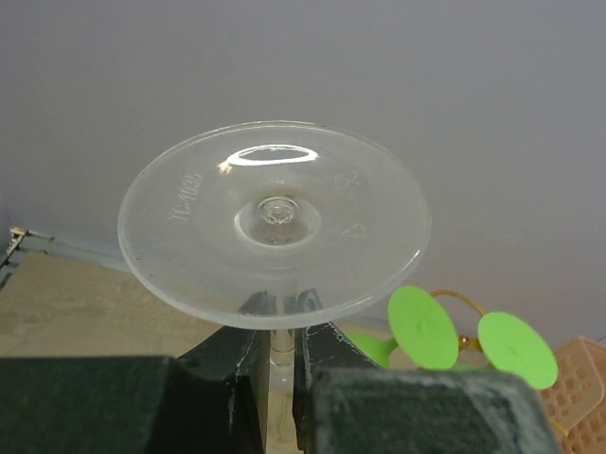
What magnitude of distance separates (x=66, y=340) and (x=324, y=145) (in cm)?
55.0

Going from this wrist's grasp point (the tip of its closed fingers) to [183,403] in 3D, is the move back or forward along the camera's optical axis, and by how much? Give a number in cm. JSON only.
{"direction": "back", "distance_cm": 11.2}

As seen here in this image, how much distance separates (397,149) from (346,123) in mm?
80

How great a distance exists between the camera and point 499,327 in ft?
1.123

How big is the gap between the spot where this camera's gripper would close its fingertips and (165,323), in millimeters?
489

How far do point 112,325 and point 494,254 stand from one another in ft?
2.052

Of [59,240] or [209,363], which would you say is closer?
[209,363]

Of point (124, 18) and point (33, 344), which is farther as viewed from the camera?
point (33, 344)

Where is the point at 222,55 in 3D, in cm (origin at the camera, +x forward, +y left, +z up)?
(39.8, 9.2, 19.1)

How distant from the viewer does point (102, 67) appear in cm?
40.5

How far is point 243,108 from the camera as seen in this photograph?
44.2cm

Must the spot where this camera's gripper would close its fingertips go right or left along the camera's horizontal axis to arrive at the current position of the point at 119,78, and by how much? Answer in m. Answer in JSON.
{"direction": "left", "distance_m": 0.205}

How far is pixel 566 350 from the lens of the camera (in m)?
0.516

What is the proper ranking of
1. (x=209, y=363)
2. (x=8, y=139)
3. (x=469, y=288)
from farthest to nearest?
(x=469, y=288) > (x=8, y=139) > (x=209, y=363)

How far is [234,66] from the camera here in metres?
0.407

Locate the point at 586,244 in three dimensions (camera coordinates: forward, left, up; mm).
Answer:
(613, -470, -24)

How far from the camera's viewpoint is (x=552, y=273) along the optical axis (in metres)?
0.669

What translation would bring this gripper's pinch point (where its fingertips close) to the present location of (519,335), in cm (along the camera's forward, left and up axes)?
(19.4, -20.7, -7.4)

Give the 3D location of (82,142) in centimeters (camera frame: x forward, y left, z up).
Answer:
(47.1, 29.1, 11.4)

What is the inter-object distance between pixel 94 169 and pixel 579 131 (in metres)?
0.643

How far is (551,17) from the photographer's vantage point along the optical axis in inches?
14.66

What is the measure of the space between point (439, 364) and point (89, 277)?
52.7cm

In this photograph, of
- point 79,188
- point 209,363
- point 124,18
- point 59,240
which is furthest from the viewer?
point 59,240

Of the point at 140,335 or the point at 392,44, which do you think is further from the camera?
the point at 140,335

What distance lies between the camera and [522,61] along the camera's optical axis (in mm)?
404

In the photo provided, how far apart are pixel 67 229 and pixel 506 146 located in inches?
26.23

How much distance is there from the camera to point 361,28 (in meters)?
0.382
